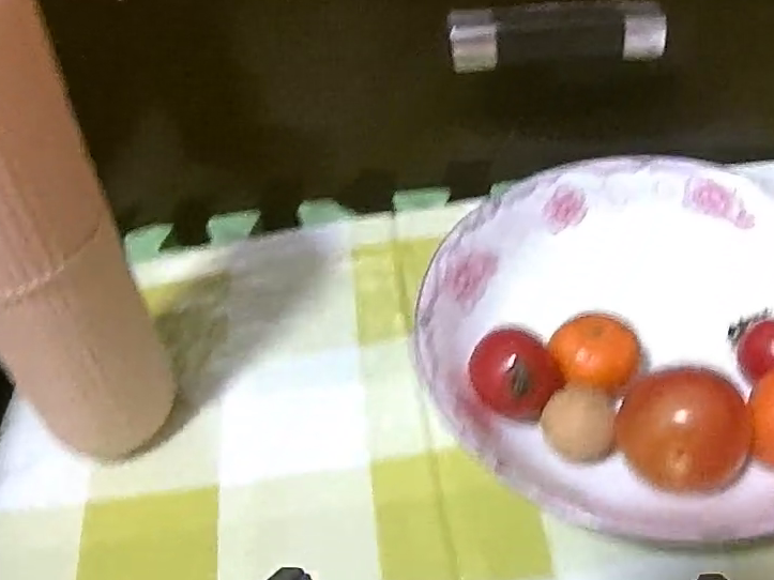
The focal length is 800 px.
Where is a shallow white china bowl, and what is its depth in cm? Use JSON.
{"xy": [683, 247], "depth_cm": 33.4}
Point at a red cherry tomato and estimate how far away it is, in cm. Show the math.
Position in the image: (511, 368)
Edge pixels: (476, 346), (548, 398)
Size in pixels = sqrt((548 - 476)**2 + (398 - 346)**2) = 89 px
True size ~ 3.0 cm
Distance = focal length * true size / size in pixels = 800 * 3.0 / 89 = 27.0 cm
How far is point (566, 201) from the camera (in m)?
0.33
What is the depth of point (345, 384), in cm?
30.7
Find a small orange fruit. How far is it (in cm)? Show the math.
Position in the image: (594, 349)
Edge pixels: (549, 340), (640, 360)
Size in pixels = sqrt((640 - 549)**2 + (360 - 340)**2) = 93 px
True size ~ 3.3 cm
Distance = focal length * true size / size in pixels = 800 * 3.3 / 93 = 28.4 cm
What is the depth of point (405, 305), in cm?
33.2
